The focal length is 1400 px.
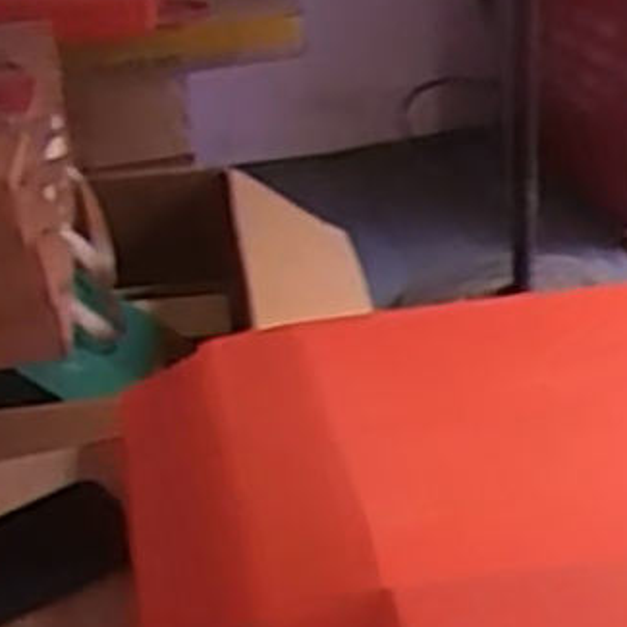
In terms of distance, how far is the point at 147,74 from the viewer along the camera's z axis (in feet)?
8.480

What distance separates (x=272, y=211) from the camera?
2.245 m

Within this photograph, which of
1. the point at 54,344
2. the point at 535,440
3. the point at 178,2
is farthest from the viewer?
the point at 178,2

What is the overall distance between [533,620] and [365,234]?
7.017 feet

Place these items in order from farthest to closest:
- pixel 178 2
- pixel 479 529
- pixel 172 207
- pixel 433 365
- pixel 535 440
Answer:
pixel 178 2 → pixel 172 207 → pixel 433 365 → pixel 535 440 → pixel 479 529

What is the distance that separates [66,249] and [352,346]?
2.502ft

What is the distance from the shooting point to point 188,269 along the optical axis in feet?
6.631

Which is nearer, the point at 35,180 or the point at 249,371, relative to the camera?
the point at 249,371

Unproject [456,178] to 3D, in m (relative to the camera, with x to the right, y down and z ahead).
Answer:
(0.295, -0.280, 2.877)

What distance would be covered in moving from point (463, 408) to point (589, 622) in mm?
215

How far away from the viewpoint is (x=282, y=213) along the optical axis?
2.270 meters

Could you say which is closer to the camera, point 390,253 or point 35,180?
point 35,180

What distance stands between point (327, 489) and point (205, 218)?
1.314 meters

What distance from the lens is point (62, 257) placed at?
1.687 m

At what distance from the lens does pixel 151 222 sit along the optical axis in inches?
82.92

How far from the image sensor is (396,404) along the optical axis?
2.990 ft

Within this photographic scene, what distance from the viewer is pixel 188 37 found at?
8.508 feet

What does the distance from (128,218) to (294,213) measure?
0.327 m

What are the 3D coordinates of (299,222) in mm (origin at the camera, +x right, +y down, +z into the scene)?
(-22, -149, 2279)

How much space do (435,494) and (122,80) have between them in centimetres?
188.8

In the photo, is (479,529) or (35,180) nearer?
(479,529)

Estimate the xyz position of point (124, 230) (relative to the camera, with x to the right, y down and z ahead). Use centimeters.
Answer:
(-28.0, -12.3, 206.8)

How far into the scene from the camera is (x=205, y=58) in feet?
8.474
